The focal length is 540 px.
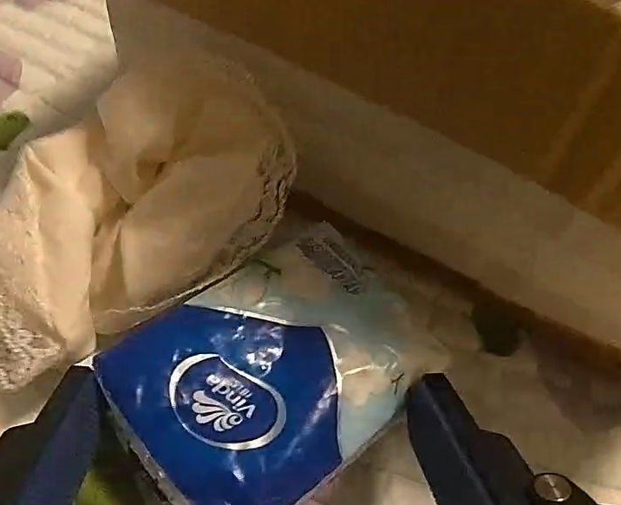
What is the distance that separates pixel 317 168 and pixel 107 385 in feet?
0.25

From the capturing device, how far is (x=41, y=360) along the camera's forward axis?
109mm

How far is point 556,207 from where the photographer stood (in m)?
0.11

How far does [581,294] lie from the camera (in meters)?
0.13

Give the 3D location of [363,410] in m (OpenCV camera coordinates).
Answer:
(0.012, 0.035, 0.116)

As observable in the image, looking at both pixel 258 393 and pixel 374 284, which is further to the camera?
pixel 374 284

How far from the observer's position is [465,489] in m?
0.09

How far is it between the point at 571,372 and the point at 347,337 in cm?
8.0

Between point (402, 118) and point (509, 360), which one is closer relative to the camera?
point (402, 118)

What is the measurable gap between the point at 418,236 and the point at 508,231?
0.03 metres

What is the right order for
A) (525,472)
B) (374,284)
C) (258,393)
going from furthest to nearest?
1. (374,284)
2. (258,393)
3. (525,472)

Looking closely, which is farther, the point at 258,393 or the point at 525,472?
the point at 258,393

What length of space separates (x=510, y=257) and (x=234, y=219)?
0.07 m

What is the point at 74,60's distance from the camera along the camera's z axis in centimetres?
20.1

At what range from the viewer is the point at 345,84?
11.4 centimetres

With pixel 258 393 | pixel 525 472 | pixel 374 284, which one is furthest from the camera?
pixel 374 284

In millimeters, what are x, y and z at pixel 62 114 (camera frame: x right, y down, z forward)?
(-95, -53, 185)

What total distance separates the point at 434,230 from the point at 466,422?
53 millimetres

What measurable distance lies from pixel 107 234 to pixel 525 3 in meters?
0.10

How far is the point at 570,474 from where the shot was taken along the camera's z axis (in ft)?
0.43

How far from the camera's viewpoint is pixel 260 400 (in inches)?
4.34

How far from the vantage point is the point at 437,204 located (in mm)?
128

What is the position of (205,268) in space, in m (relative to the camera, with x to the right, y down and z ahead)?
(-0.026, 0.004, 0.129)
